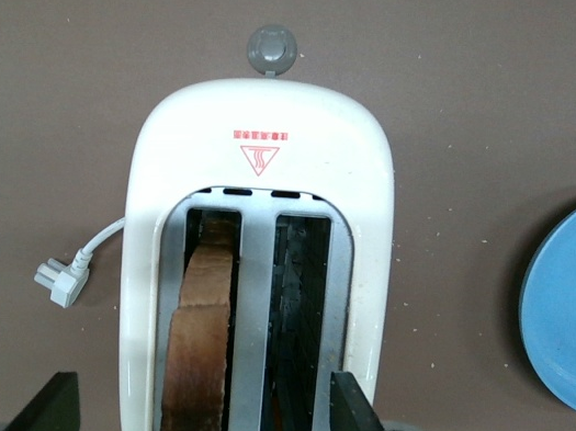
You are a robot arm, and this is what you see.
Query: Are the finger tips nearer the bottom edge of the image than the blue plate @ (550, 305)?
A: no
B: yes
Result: B
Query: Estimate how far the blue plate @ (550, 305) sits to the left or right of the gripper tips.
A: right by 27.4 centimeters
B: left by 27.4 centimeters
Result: A
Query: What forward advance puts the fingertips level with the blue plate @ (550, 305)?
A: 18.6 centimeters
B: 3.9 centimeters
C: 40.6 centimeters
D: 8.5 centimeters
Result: A
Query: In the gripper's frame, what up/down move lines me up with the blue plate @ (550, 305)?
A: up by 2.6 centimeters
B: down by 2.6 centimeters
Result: B
